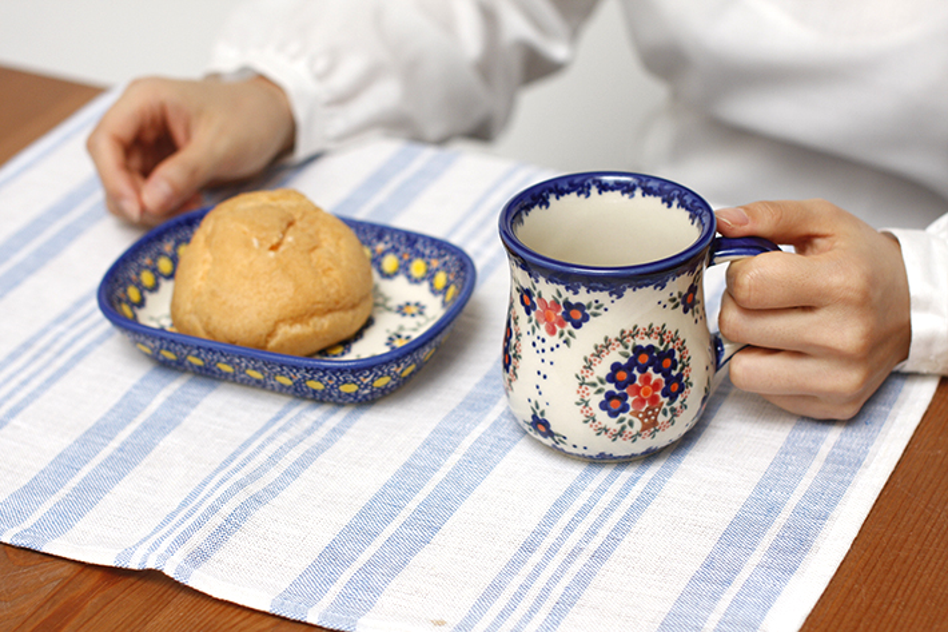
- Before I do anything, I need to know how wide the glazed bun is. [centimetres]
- around 8.0 cm
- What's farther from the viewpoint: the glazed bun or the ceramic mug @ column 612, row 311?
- the glazed bun
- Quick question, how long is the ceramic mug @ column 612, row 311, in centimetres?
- around 10.3 cm
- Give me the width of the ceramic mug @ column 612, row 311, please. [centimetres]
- around 7.0 cm
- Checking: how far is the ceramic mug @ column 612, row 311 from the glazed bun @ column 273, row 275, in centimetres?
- around 15.1 cm
